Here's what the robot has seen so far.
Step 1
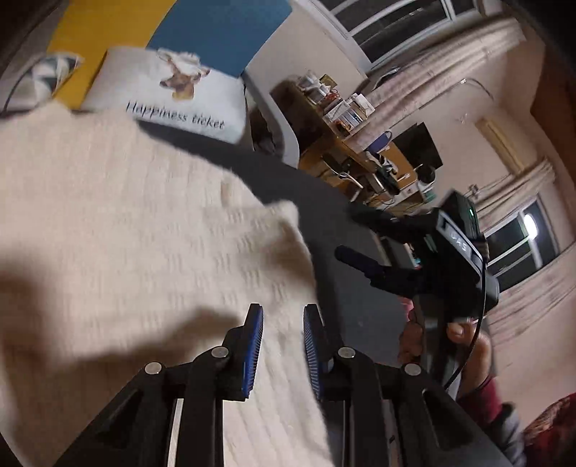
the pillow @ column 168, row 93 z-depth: 0.384 metres
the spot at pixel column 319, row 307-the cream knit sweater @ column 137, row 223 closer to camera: The cream knit sweater @ column 137, row 223
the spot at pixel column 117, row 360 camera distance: 0.092 metres
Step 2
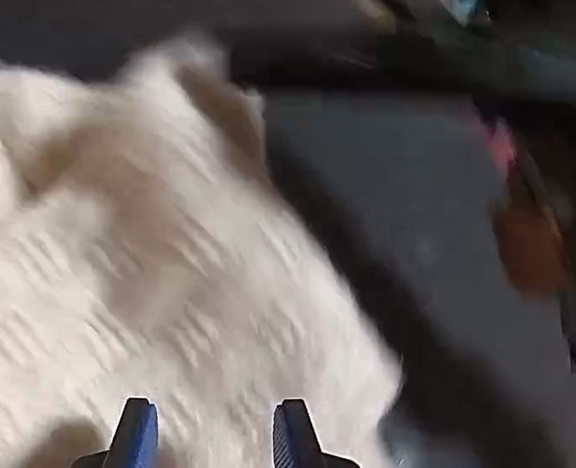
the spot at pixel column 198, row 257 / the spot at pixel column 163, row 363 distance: 0.037 metres
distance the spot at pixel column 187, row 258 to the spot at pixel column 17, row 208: 0.063 metres
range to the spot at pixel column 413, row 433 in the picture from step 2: 0.247 metres
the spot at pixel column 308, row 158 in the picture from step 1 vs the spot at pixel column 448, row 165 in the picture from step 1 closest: The spot at pixel column 308, row 158 in the picture from step 1
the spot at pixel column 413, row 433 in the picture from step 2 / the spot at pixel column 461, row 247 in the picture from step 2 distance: 0.177 metres
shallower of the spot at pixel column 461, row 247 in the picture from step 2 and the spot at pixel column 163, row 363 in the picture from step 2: The spot at pixel column 163, row 363 in the picture from step 2
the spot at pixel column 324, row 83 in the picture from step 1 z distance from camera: 0.944 metres
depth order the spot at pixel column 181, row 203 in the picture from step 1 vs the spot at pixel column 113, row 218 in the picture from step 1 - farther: The spot at pixel column 181, row 203 in the picture from step 1
